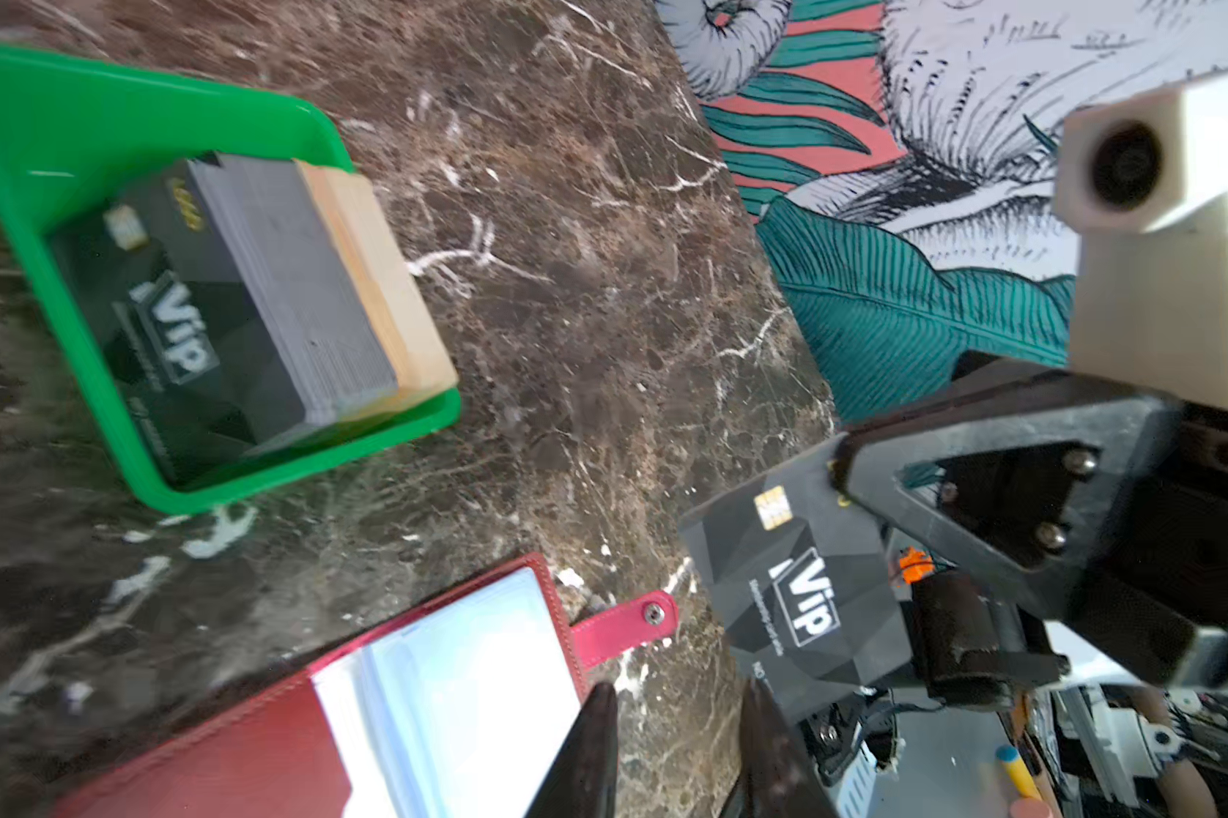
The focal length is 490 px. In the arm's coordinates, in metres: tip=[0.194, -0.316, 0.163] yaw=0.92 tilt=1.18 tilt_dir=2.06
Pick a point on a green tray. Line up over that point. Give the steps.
Green tray: pixel (100, 114)
Where the gripper would land: (387, 722)
Offset right in the image ≈ -0.138 m
Offset up in the image ≈ 0.154 m
Image right, in the arm's axes = (cos(yaw), sin(yaw)) = (cos(0.92), sin(0.92)) = (0.606, 0.796)
Image up, in the arm's axes = (-sin(yaw), cos(yaw)) = (-0.796, 0.606)
Move = offset right · image right + offset up · image up = -0.138 · (0.606, 0.796) + 0.154 · (-0.796, 0.606) = (-0.206, -0.017) m
New position = tip + move = (0.194, -0.316) + (-0.206, -0.017) = (-0.012, -0.333) m
Length of the move = √((-0.206)² + (-0.017)²) = 0.207 m
Lined up to begin with (within 0.02 m)? 0.207 ≥ 0.02, so no
